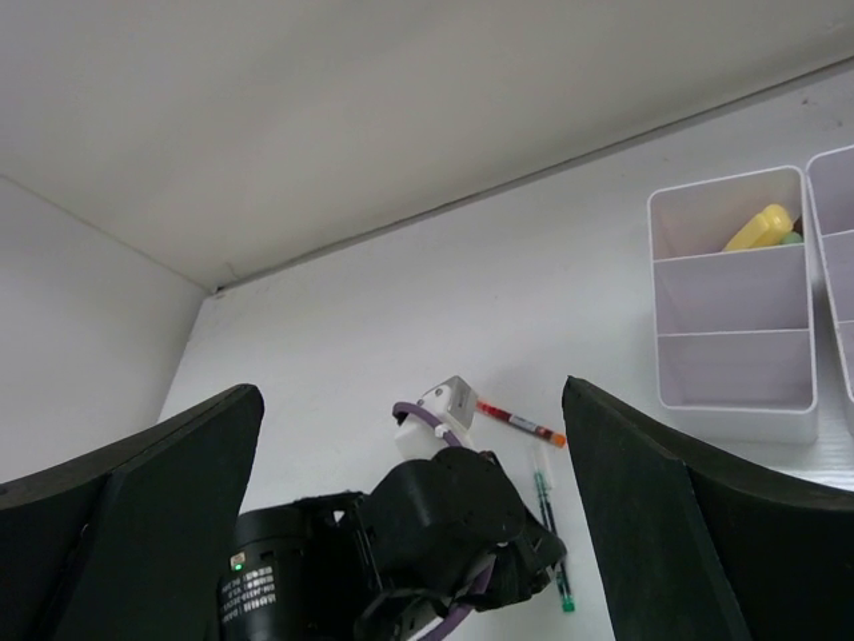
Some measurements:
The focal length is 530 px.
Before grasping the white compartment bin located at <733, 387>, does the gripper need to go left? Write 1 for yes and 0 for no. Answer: 0
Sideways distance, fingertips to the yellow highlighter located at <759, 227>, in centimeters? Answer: 22.6 right
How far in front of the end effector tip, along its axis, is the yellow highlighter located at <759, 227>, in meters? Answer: 0.190
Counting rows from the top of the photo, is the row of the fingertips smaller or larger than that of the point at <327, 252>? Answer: larger
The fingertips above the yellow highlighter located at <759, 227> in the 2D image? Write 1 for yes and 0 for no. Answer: 0
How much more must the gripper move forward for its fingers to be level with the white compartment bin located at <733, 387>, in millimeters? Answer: 142
